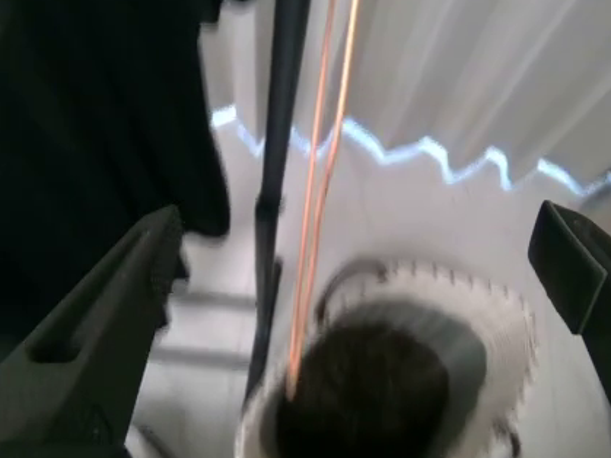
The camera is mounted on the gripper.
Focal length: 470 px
The distance from the camera to point (248, 218) is 123.4cm.
Of point (340, 377) and point (476, 15), the one nearer the lens is point (476, 15).
From the viewpoint, point (455, 171) is farther than point (429, 349) by approximately 32.3cm.
The distance from the camera to point (369, 336) comes out to 108.0cm.
